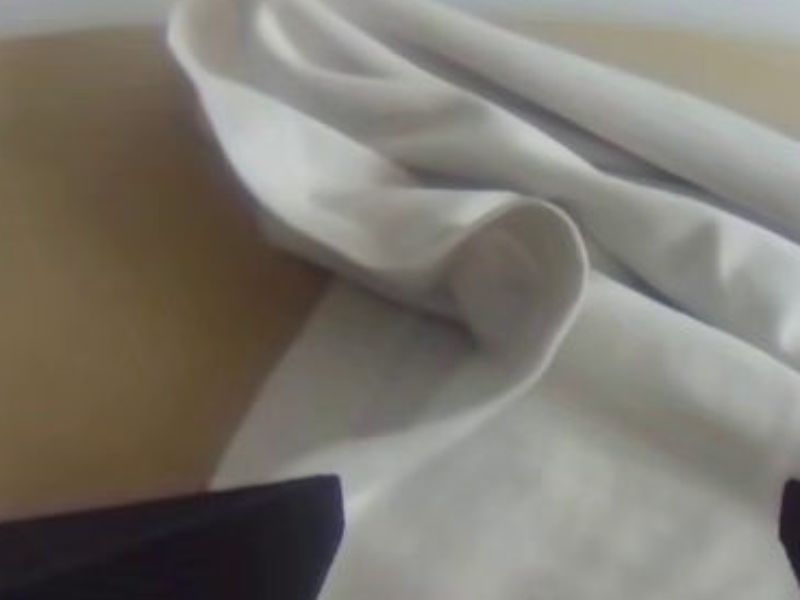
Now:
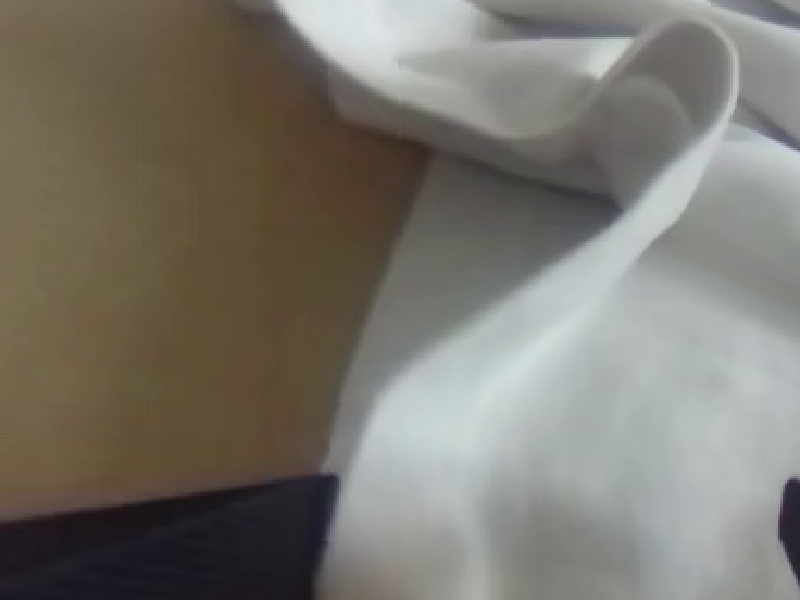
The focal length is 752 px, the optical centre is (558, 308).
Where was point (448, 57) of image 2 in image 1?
[349, 199]
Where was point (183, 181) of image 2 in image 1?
[135, 276]
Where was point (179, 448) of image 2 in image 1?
[98, 480]
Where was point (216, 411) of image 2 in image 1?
[130, 456]
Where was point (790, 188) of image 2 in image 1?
[618, 323]
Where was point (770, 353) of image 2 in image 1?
[582, 460]
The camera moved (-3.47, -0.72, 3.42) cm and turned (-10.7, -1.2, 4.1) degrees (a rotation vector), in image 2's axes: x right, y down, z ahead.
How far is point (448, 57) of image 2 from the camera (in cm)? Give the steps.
Same point in image 1: (349, 199)
Lens distortion: too large to triangulate
Estimated depth ≈ 17.2 cm
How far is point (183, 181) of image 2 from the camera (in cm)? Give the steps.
Same point in image 1: (135, 276)
Lens distortion: too large to triangulate
Estimated depth ≈ 17.2 cm
